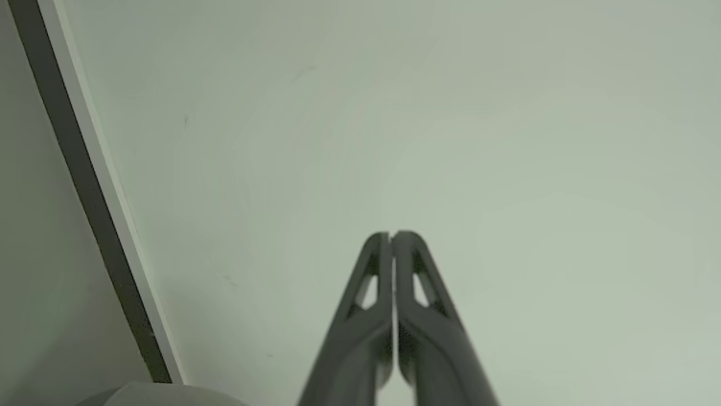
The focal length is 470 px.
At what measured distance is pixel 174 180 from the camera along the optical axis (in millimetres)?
733

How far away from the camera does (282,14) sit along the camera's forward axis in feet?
1.949

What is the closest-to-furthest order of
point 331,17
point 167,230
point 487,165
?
point 331,17, point 487,165, point 167,230

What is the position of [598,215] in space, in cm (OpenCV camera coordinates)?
(36.5, 1.9, 70.0)

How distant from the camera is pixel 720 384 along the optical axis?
33.74 inches

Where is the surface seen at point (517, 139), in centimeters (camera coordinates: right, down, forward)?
(22.1, -8.9, 65.1)

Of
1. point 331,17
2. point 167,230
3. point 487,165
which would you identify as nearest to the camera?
point 331,17

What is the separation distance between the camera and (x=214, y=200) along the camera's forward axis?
74.5 centimetres

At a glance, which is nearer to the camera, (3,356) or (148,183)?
(3,356)

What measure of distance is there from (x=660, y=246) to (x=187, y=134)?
2.443 ft

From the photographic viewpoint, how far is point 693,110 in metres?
0.606

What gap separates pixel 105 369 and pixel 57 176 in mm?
351

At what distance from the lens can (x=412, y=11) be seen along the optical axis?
22.74 inches

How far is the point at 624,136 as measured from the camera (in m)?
0.635

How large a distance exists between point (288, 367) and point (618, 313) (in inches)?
24.56

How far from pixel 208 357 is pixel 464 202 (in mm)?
599

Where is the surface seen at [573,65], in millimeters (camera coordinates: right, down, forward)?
(276, -178, 593)

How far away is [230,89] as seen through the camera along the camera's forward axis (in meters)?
0.649

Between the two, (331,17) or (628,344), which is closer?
(331,17)

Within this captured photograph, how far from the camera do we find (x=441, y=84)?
62.1 cm

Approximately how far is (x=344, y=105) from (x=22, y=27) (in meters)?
0.434

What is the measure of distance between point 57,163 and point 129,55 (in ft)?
0.687

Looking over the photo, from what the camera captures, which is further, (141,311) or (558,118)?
(141,311)
